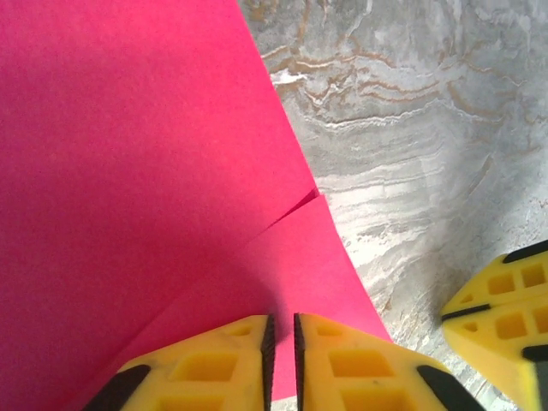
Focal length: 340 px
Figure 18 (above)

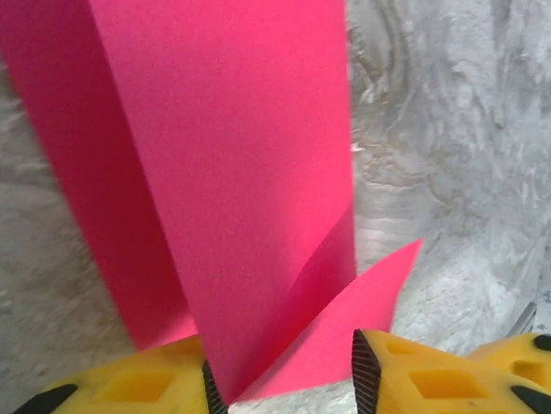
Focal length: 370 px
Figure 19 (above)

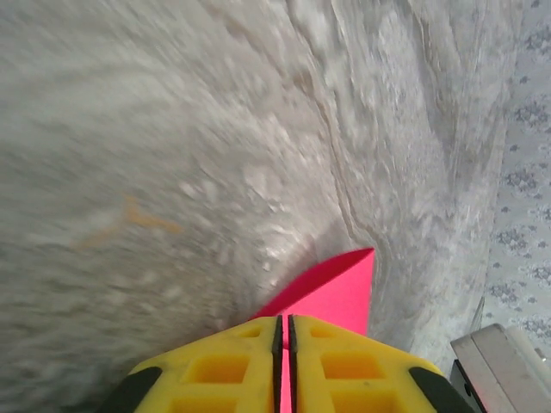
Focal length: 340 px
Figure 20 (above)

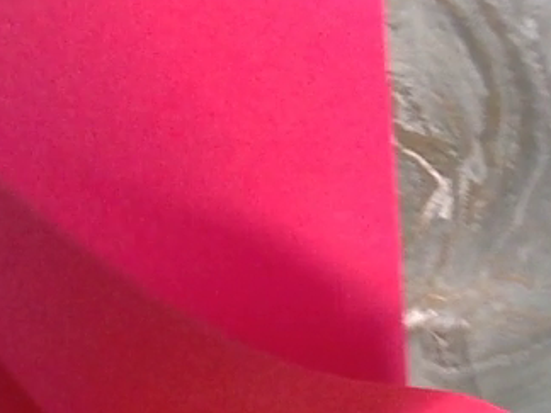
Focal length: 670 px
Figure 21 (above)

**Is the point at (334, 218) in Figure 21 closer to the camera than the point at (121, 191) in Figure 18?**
no

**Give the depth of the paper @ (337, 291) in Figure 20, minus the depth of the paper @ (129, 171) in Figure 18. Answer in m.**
0.048 m

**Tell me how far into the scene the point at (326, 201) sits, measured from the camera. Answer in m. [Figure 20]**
0.121 m

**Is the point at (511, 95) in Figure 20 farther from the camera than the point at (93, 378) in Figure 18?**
yes

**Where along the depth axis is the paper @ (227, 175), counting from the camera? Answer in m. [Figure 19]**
0.099 m

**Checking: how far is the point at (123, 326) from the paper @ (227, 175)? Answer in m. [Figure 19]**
0.047 m

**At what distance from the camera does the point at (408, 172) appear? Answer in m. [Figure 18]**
0.122 m

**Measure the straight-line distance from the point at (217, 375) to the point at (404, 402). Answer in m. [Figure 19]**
0.038 m

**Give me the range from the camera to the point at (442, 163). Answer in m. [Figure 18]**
0.133 m

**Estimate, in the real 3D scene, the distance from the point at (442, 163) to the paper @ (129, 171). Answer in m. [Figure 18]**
0.116 m

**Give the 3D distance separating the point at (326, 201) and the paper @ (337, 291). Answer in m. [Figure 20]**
0.032 m

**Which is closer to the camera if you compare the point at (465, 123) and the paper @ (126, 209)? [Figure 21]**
the paper @ (126, 209)

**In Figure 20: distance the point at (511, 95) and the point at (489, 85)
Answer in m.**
0.249 m

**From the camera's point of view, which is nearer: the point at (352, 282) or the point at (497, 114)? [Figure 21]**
the point at (352, 282)

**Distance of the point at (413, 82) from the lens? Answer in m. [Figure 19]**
0.171 m

